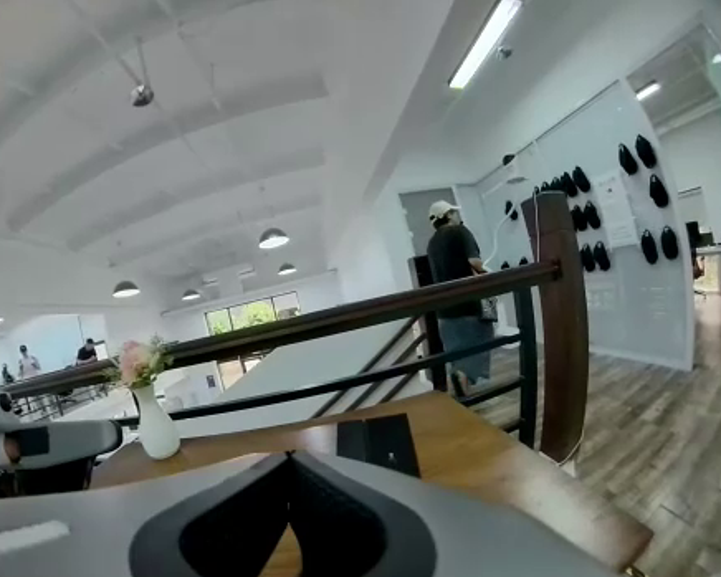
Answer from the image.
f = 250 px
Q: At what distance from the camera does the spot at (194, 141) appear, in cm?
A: 300.9
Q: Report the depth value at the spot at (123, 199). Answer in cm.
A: 316.1
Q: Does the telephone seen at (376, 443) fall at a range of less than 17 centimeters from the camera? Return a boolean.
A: false
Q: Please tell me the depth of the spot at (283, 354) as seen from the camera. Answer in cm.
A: 218.6
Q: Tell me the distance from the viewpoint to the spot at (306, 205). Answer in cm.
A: 572.4
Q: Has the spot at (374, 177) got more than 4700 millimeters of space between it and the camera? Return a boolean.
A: false
